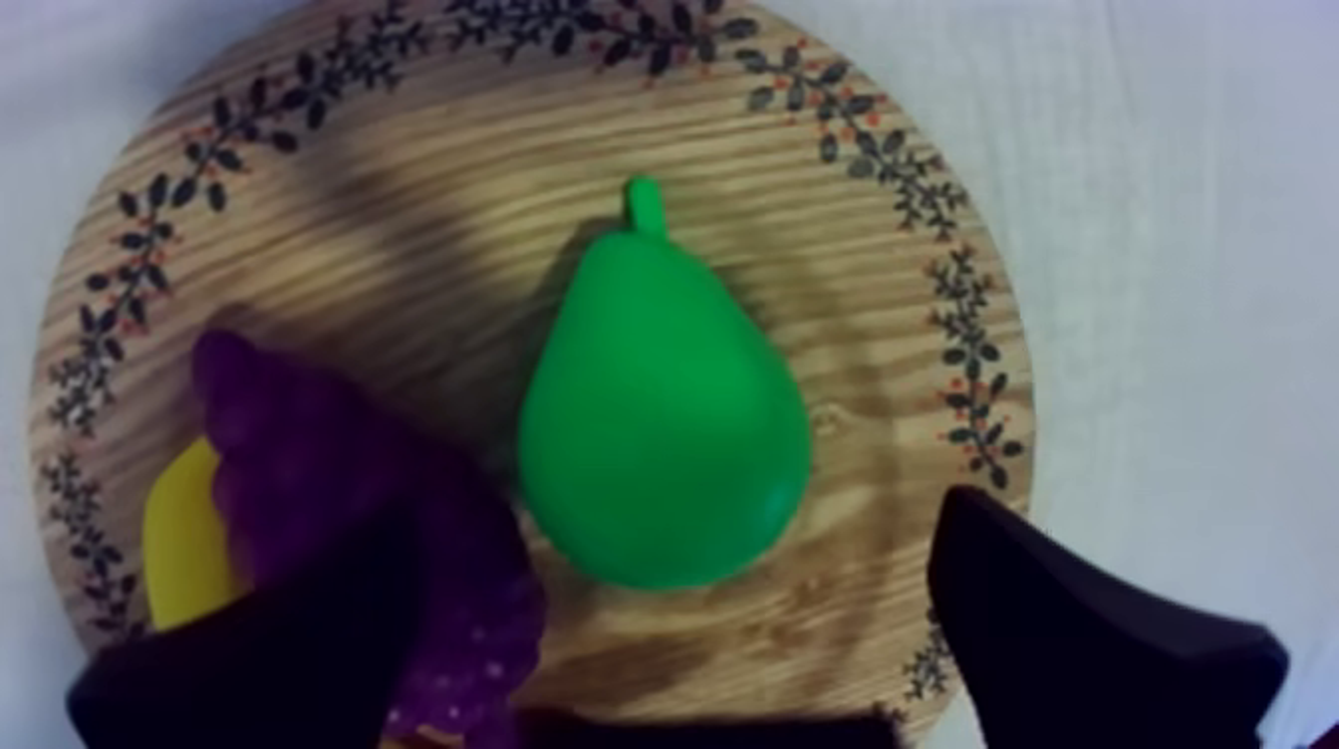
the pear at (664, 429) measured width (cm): 6.7
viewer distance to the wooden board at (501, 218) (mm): 199
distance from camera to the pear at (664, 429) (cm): 16.5
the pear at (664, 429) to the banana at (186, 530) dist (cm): 13.2
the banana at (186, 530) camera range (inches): 6.9
